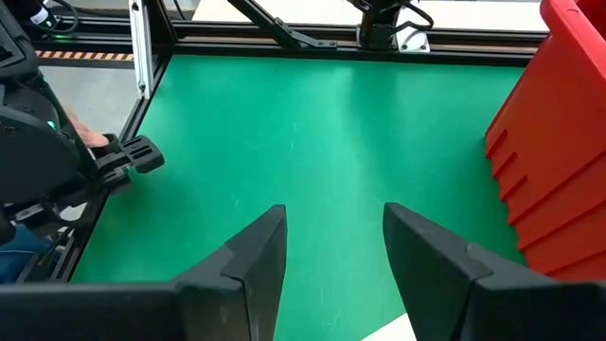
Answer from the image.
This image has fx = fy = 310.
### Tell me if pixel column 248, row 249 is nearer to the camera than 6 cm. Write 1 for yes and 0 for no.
0

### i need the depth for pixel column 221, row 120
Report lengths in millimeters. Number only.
459

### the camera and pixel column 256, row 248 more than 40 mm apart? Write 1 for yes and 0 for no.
1

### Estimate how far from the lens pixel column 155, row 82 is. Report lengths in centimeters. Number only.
50.0

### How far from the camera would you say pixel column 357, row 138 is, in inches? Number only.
17.2

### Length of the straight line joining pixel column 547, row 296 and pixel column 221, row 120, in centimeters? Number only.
45.5

